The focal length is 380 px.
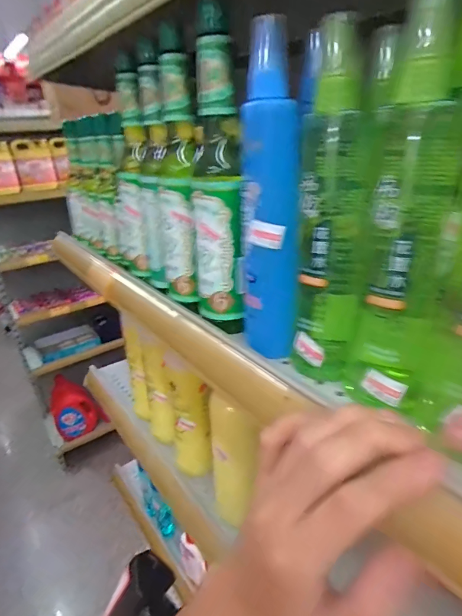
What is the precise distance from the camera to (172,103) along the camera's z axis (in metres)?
0.324

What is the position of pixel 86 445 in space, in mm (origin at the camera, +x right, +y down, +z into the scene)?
(-764, 728, 2061)

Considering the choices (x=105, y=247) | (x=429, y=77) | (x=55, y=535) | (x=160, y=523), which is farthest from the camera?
(x=55, y=535)

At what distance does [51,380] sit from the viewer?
2.156m

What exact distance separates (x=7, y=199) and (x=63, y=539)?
153.1cm

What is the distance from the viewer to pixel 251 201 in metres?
0.260

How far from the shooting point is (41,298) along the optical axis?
2069 millimetres

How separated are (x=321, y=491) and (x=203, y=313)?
0.640 feet

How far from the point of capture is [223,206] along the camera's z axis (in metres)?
0.290

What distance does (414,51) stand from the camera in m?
0.171

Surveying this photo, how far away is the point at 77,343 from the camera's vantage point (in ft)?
6.719

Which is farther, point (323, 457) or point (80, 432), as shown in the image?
point (80, 432)

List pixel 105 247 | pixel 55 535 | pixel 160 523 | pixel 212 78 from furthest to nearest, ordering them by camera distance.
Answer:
pixel 55 535
pixel 160 523
pixel 105 247
pixel 212 78

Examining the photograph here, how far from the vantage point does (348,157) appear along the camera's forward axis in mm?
224

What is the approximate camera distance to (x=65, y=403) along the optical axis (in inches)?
75.35

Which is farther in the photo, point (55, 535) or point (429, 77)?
point (55, 535)

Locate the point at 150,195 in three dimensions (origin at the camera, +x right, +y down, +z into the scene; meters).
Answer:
(-0.078, -0.109, 0.372)

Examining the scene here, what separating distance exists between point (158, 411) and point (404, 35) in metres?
0.529

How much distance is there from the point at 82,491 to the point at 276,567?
6.617ft

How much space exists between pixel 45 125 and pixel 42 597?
6.790 ft

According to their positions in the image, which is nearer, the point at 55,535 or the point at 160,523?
the point at 160,523

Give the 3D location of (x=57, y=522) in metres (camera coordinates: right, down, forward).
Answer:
(-0.832, 1.030, 1.870)

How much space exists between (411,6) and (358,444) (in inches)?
7.88
